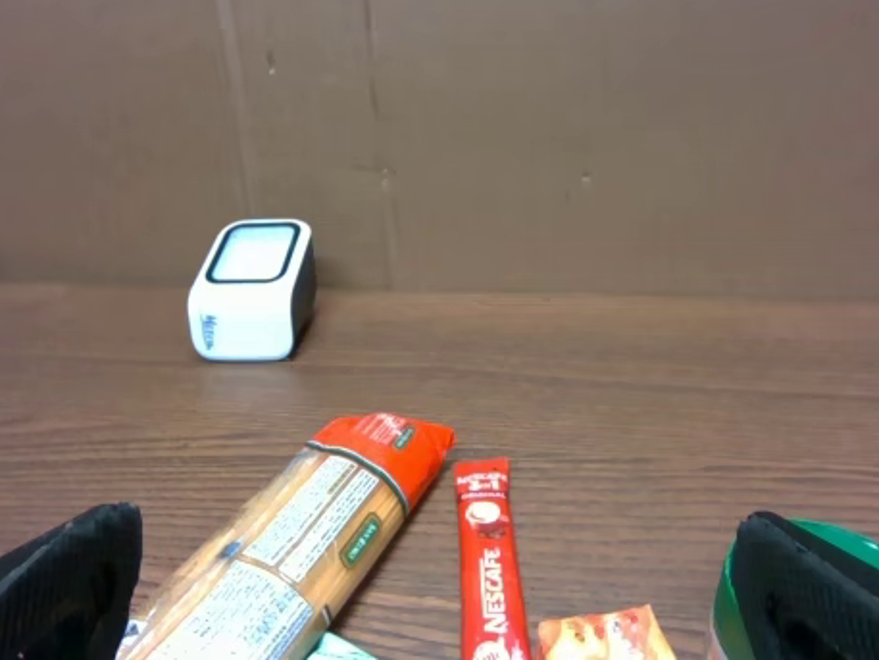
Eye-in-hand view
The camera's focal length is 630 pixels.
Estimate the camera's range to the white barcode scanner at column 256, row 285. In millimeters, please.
518mm
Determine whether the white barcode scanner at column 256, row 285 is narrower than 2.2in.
No
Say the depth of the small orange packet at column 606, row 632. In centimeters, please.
25cm
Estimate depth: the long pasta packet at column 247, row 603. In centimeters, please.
26cm
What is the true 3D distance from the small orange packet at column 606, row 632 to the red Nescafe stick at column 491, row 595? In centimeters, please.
6cm
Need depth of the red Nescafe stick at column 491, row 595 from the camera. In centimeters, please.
29cm
